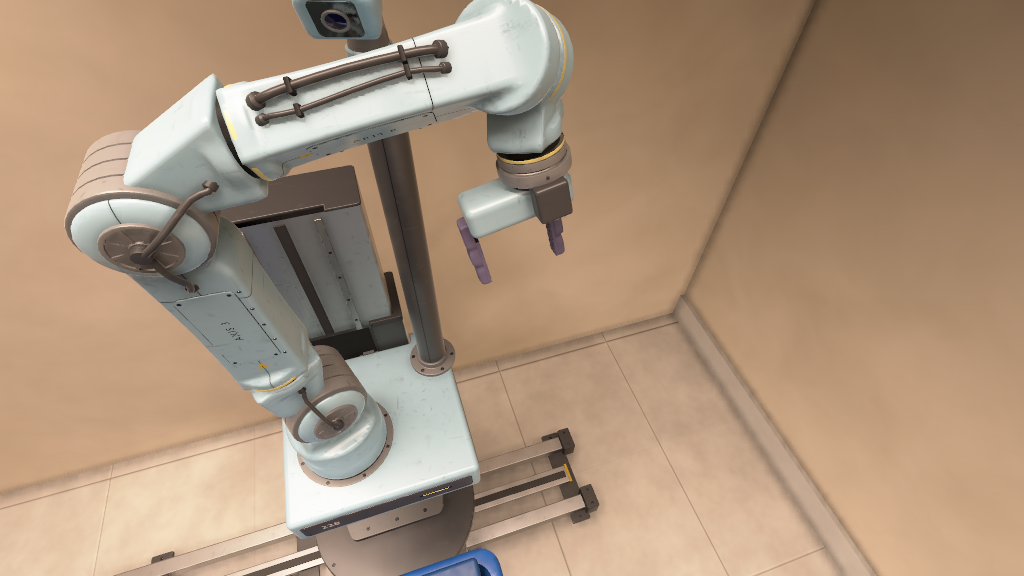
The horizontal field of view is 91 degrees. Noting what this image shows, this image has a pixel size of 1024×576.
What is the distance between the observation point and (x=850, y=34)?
1120mm

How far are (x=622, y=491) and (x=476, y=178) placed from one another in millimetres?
1126

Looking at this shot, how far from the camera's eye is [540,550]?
60.93 inches

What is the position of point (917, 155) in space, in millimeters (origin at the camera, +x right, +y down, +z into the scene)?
(842, -275, 1043)

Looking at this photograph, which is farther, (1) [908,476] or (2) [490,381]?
(2) [490,381]

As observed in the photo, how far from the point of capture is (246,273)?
1.646 feet

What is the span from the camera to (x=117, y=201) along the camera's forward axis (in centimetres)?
36.7

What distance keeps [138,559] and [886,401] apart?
2147 millimetres

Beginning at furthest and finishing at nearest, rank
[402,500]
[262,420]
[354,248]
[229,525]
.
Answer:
1. [262,420]
2. [229,525]
3. [402,500]
4. [354,248]

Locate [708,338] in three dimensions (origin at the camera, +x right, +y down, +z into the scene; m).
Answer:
(0.749, 0.193, 1.915)

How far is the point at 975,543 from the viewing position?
1.116 m

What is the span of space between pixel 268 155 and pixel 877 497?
5.421 feet

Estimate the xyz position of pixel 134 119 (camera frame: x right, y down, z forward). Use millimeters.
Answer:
(-690, -308, 917)

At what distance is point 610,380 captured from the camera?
1923 mm

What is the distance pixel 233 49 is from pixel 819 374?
64.00 inches

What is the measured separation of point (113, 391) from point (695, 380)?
1.908 metres

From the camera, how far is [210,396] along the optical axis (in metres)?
1.587

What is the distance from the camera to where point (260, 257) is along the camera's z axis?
0.758m

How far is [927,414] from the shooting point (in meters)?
1.154

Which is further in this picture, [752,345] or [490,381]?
[490,381]

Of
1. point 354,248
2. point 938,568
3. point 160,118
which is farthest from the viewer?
point 938,568

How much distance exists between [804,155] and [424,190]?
0.991 m

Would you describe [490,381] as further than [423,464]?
Yes
